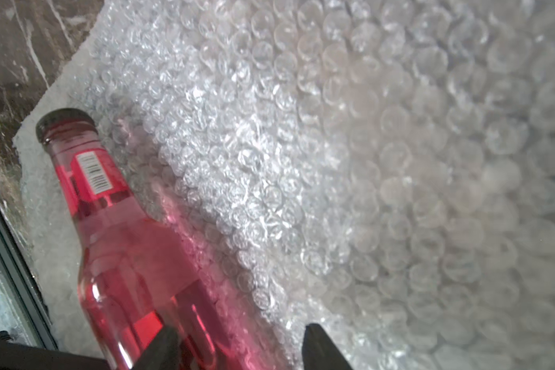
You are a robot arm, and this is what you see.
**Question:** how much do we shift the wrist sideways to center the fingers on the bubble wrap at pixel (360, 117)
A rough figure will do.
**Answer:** right 4 centimeters

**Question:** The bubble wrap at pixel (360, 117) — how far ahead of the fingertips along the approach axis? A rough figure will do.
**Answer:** 4 centimeters

